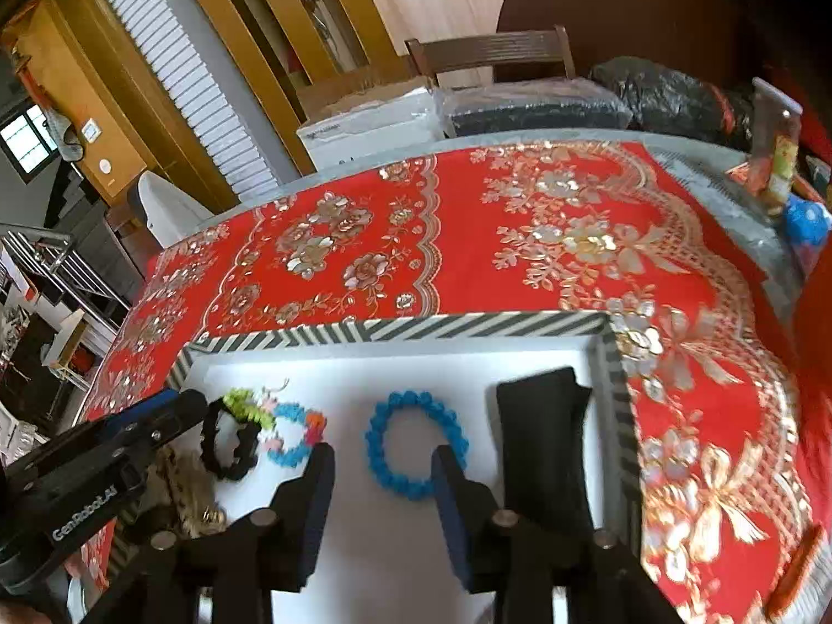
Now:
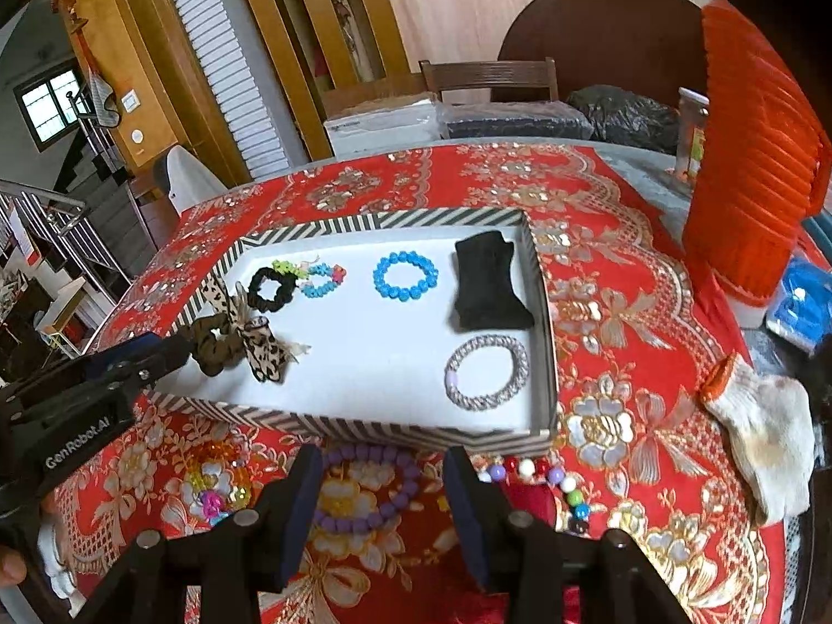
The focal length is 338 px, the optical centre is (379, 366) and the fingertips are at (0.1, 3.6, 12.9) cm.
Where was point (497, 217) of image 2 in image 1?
[560, 325]
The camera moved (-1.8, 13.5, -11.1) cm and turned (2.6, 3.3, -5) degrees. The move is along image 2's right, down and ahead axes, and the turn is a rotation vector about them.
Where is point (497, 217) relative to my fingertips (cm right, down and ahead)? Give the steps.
In image 1: (560, 325)
Lens distortion: too large to triangulate
Depth by eye ≈ 28.7 cm
Right of the camera ≈ 11.3 cm
Down from the camera ≈ -14.3 cm
From the fingertips = (right, down, depth) - fingertips = (11.3, -14.3, 28.7) - (0.1, 3.6, 12.9) = (11.2, -17.9, 15.8) cm
If I closed now, would that point be between the fingertips? no
